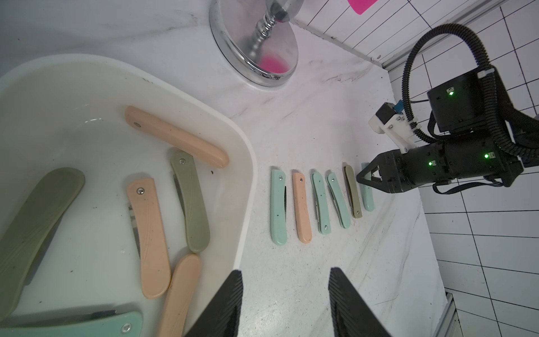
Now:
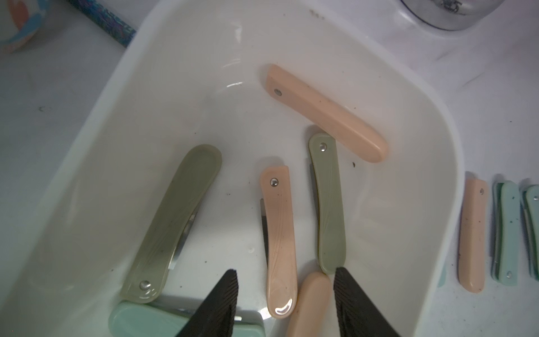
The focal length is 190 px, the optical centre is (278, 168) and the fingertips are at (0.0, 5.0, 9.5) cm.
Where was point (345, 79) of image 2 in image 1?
[182, 116]
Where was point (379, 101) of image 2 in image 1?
[208, 128]
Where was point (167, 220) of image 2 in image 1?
[20, 238]
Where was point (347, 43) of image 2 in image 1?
[172, 97]
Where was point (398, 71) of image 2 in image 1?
[206, 112]
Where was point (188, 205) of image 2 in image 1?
[46, 221]
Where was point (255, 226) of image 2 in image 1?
[126, 229]
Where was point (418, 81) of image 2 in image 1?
[221, 117]
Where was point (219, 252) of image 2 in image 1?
[87, 259]
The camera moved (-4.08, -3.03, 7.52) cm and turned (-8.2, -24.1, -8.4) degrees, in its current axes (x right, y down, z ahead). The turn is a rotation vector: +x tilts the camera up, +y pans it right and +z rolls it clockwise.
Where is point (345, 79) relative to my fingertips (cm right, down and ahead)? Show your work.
Same point in image 1: (182, 116)
Lens distortion: small
Corrected for the turn = (182, 116) rotated by (8.2, 24.1, 8.4) degrees = (276, 85)
Shift in x = 276 - 345 = -69 px
Pixels from centre = 276 - 278 = -2 px
Depth = (focal length × move right - pixels from centre × move ahead) / shift = (190 × (-4.08) - (-2) × 7.52) / (-69) = (-775.2 - (-15.04)) / (-69) = -760.16 / (-69) = 11.0 cm
Right of the camera ≈ 3.9 cm
Down from the camera ≈ -4.8 cm
Offset = (right, down, depth) - fingertips = (3.9, -4.8, 11.0) - (0.0, 5.0, 9.5) = (3.9, -9.8, 1.5) cm
Between the fingers? no
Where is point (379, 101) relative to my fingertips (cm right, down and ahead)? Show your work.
Same point in image 1: (208, 128)
Lens distortion: small
Corrected for the turn = (208, 128) rotated by (8.2, 24.1, 8.4) degrees = (298, 97)
Shift in x = 298 - 379 = -81 px
Pixels from centre = 298 - 278 = 20 px
Depth = (focal length × move right - pixels from centre × move ahead) / shift = (190 × (-4.08) - 20 × 7.52) / (-81) = (-775.2 - 150.4) / (-81) = -925.6 / (-81) = 11.4 cm
Right of the camera ≈ 6.0 cm
Down from the camera ≈ -3.8 cm
Offset = (right, down, depth) - fingertips = (6.0, -3.8, 11.4) - (0.0, 5.0, 9.5) = (6.0, -8.8, 1.9) cm
Between the fingers? no
